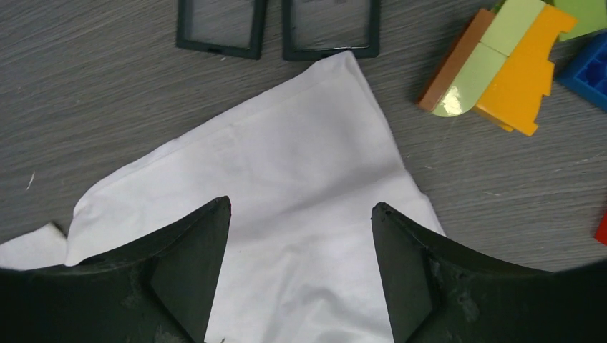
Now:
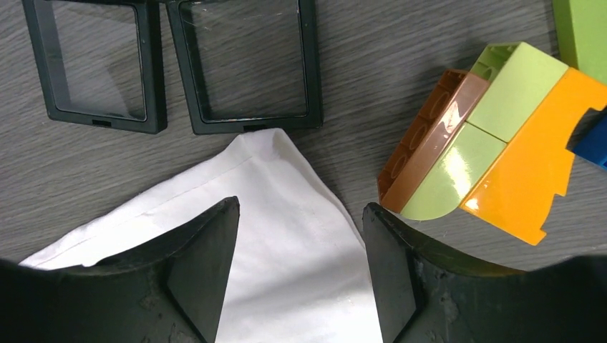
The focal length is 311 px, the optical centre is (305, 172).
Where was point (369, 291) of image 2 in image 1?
[400, 199]
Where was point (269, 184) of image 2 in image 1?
[332, 104]
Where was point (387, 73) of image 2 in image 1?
[426, 23]
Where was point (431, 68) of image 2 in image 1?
[456, 20]
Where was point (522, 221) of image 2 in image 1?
[519, 116]
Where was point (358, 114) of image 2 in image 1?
[403, 52]
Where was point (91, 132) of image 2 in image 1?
[200, 62]
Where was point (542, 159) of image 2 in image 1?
[531, 68]
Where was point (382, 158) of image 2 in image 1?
[418, 86]
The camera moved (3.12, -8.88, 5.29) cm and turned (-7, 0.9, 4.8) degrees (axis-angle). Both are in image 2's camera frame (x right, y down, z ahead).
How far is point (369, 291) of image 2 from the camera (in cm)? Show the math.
Same point in image 1: (400, 199)
Lens distortion: small
Corrected for the turn = (400, 199) rotated by (7, -0.9, -4.8) degrees = (395, 153)
Disparity in y = 153 − 291 = -138 px
Pixels from centre = 153 − 172 = -19 px
Depth = (focal length × move down − pixels from centre × move ahead) ÷ disparity = (311 × (-8.88) − (-19) × 5.29) ÷ (-138) = (-2761.68 − (-100.51)) ÷ (-138) = -2661.17 ÷ (-138) = 19.3 cm
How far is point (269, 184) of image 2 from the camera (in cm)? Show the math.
Same point in image 1: (332, 104)
Lens distortion: small
Corrected for the turn = (332, 104) rotated by (7, -0.9, -4.8) degrees = (320, 61)
Disparity in y = 61 − 184 = -123 px
Pixels from centre = 61 − 172 = -111 px
Depth = (focal length × move down − pixels from centre × move ahead) ÷ disparity = (311 × (-8.88) − (-111) × 5.29) ÷ (-123) = (-2761.68 − (-587.19)) ÷ (-123) = -2174.49 ÷ (-123) = 17.7 cm
